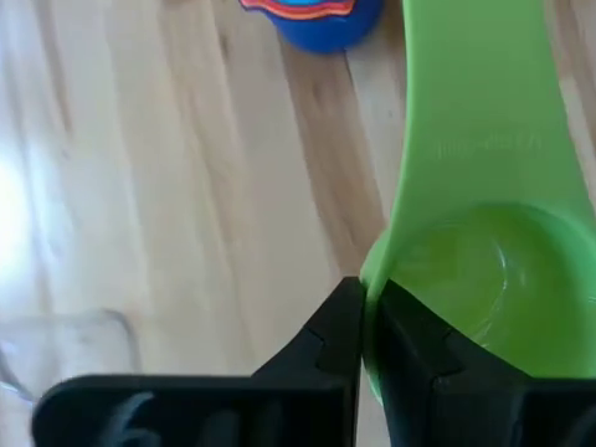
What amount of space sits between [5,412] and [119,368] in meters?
0.109

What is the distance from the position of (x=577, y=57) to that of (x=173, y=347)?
33.2 cm

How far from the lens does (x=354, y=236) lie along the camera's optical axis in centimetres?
26.6

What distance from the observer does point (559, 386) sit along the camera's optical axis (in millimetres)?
33

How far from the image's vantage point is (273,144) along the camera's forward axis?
0.286m

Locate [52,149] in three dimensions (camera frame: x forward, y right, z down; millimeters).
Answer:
(338, -195, -59)

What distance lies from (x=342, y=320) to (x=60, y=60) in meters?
0.364

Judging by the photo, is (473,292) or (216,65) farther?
(216,65)

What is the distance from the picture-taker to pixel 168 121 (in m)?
0.310

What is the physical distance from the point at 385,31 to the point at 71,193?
0.874 feet

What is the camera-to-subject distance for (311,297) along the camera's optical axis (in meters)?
0.272

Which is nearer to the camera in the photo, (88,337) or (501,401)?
(501,401)

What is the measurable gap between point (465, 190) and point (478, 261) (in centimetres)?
3.4

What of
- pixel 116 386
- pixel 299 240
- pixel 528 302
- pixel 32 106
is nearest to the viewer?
pixel 116 386

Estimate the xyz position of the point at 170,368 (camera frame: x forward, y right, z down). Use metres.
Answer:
(0.298, -0.091, 0.105)

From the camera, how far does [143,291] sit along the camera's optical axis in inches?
12.11

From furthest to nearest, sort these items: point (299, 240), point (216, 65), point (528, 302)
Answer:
point (216, 65) > point (299, 240) > point (528, 302)

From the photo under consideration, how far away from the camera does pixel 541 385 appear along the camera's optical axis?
0.034 metres

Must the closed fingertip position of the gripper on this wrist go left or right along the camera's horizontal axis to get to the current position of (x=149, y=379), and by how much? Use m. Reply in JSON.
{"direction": "left", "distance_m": 0.033}

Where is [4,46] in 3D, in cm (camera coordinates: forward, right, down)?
(35.7, -24.4, -14.8)

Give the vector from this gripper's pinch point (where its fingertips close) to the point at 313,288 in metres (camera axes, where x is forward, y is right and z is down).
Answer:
(0.164, -0.009, 0.024)

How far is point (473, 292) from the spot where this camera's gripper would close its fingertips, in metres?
0.033

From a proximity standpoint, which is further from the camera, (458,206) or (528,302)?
(528,302)

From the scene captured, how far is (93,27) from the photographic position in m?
0.334

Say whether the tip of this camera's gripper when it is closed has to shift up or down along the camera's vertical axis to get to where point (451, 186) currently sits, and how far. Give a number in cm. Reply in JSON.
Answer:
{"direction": "up", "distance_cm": 2.9}

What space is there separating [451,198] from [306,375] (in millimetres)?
56

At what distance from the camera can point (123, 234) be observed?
31.5cm
